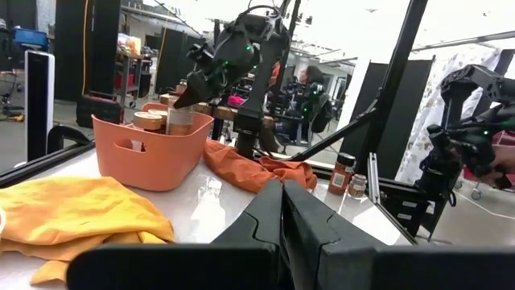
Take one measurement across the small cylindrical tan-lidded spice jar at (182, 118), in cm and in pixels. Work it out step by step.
True size ~ 5.5 cm
Edge pixels: (168, 117), (193, 119)
Size in pixels = sqrt((193 - 168)**2 + (119 - 117)**2) = 25 px
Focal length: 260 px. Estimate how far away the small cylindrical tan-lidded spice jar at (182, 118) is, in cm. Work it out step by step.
Distance = focal length * true size / size in pixels = 260 * 5.5 / 25 = 57.2 cm
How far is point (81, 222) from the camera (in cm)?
32.8
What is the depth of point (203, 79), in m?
0.511
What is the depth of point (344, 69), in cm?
458.3
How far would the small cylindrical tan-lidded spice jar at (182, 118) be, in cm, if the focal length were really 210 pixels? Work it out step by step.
Distance = focal length * true size / size in pixels = 210 * 5.5 / 25 = 46.2 cm
